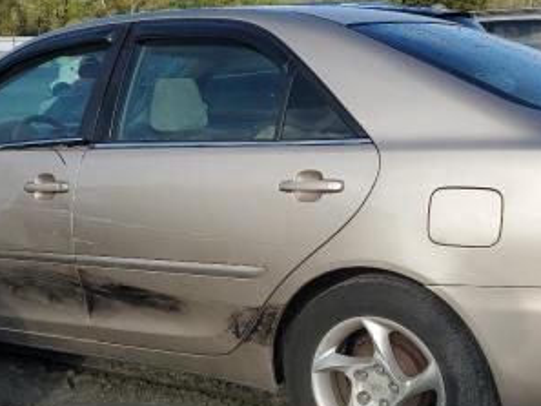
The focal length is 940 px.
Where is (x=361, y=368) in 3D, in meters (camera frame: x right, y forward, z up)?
(0.30, 3.11, -0.55)

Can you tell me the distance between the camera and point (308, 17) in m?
3.47

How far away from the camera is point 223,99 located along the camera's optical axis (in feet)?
11.5

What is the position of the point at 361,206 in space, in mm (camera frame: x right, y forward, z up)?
(290, 3000, -12)

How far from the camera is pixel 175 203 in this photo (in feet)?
11.1

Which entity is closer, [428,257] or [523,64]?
[428,257]

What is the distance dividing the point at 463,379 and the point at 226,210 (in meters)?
0.99

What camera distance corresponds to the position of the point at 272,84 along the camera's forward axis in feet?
11.1

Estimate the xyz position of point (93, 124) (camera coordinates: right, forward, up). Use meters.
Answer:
(-0.70, 3.75, 0.31)

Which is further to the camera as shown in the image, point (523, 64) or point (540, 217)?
point (523, 64)

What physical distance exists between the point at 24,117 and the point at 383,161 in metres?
1.78

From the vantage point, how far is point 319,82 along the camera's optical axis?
3.25m

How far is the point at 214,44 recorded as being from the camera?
3599mm

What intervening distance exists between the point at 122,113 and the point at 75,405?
4.11 ft

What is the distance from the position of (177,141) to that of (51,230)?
65cm

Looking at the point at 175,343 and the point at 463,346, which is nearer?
the point at 463,346

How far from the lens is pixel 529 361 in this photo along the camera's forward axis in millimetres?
2791

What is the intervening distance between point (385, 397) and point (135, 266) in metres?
1.07

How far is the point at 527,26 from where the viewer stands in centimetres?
1108

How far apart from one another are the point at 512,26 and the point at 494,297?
8.90 metres

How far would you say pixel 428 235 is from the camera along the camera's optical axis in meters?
2.89
